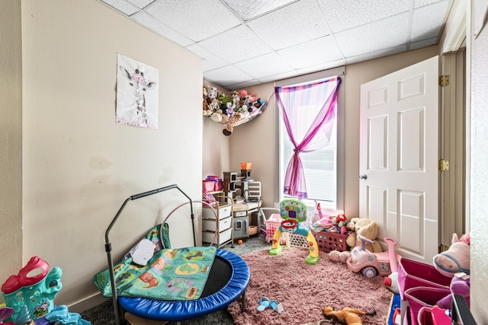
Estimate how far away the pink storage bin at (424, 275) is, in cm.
139.4
